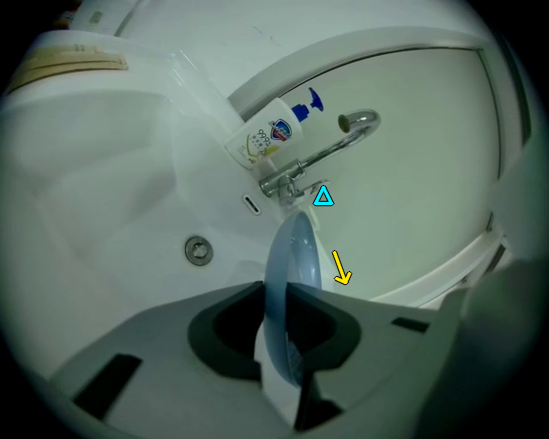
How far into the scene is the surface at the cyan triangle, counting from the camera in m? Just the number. 0.503
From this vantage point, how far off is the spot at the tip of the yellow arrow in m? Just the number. 0.781
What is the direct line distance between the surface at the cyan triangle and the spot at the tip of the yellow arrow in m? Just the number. 0.671
